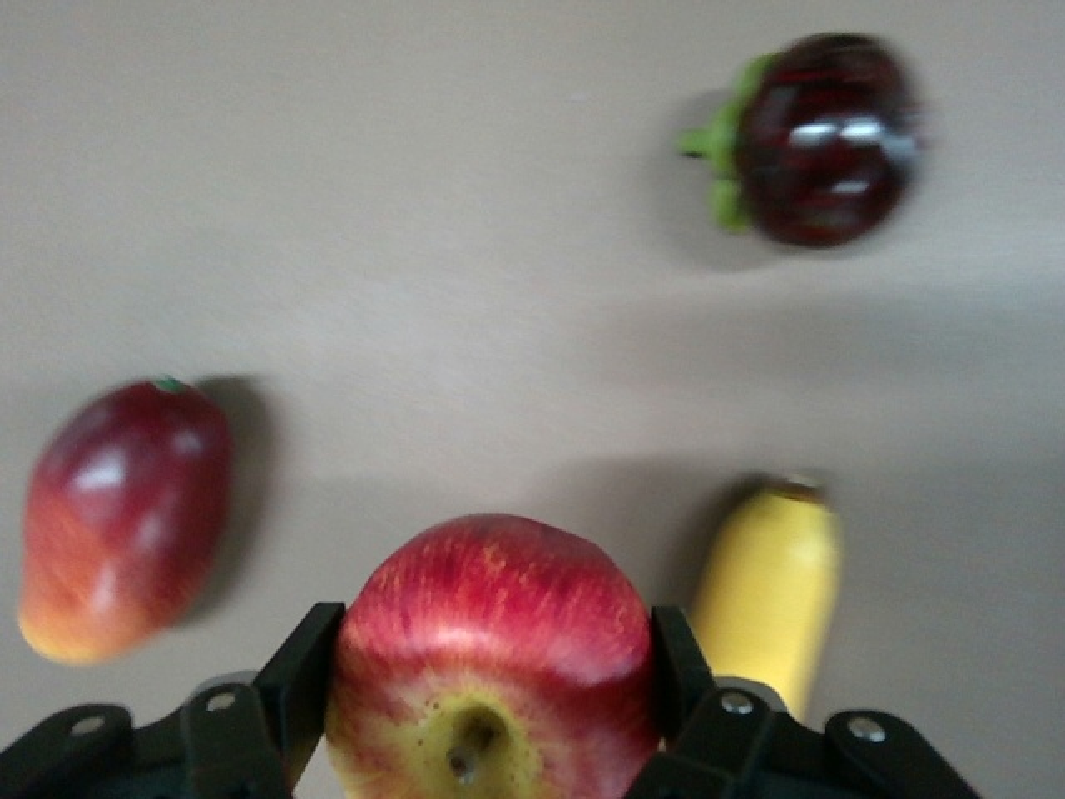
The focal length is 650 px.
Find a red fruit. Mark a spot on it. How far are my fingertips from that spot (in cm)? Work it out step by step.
Where the fingertips would meet: pixel (497, 650), depth ≈ 16.4 cm
Red fruit: pixel (826, 140), depth ≈ 17.7 cm
Forward = object depth − fingertip depth = 17.7 − 16.4 = 1.3 cm
Right of the fingertips ≈ 9.0 cm
Down from the fingertips ≈ -13.6 cm
Straight-line distance = √(forward² + right² + down²) = √(1.3² + 9.0² + (-13.6)²) = 16.4 cm
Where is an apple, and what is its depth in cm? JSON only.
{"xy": [493, 669], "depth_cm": 12.1}
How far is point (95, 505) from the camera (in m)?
0.218
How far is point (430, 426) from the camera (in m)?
0.256
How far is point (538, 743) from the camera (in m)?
0.121
